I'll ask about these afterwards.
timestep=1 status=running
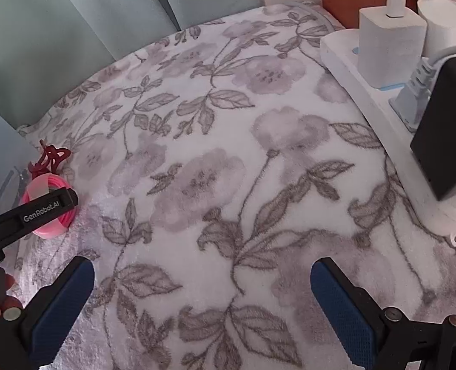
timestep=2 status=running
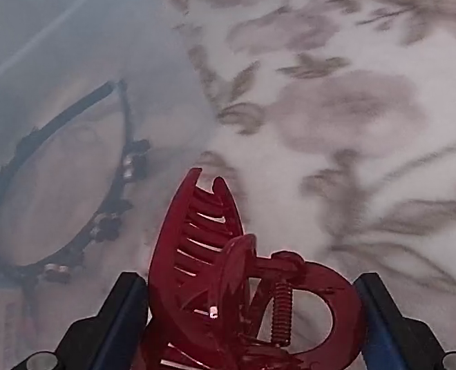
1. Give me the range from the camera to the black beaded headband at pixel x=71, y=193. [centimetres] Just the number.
16.8
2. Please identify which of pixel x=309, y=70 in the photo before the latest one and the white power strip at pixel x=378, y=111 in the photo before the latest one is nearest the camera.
white power strip at pixel x=378, y=111 in the photo before the latest one
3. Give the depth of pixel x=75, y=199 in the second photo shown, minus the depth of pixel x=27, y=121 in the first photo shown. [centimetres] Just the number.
-25.5
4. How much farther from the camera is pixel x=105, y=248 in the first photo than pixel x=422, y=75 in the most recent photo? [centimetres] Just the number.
2.7
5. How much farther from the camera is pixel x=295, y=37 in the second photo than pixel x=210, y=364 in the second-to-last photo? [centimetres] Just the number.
9.5
